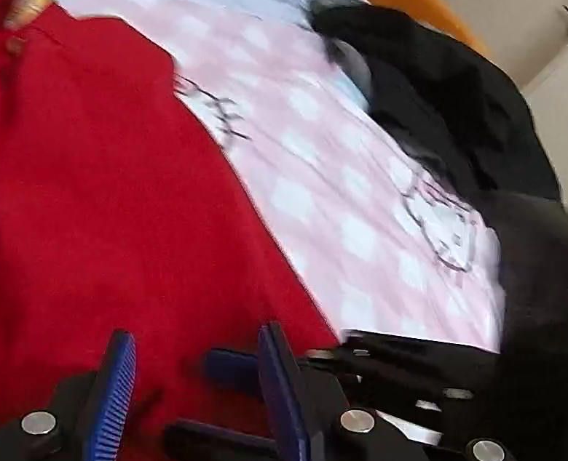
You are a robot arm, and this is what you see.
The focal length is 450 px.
- red garment position in the image: 14,177
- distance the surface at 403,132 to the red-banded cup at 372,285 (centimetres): Not in view
